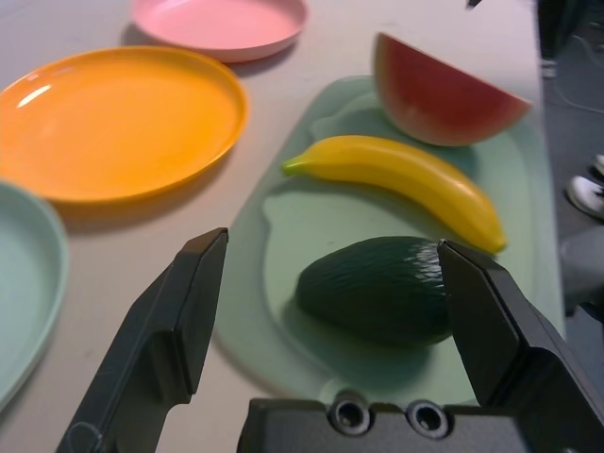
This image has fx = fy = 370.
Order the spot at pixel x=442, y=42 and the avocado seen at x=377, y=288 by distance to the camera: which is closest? the avocado seen at x=377, y=288
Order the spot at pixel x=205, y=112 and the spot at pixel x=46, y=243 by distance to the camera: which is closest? the spot at pixel x=46, y=243
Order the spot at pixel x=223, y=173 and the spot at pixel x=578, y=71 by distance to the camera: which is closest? the spot at pixel x=223, y=173
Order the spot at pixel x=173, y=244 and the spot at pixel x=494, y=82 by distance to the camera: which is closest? the spot at pixel x=173, y=244
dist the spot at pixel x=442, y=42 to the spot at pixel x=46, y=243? 453 millimeters
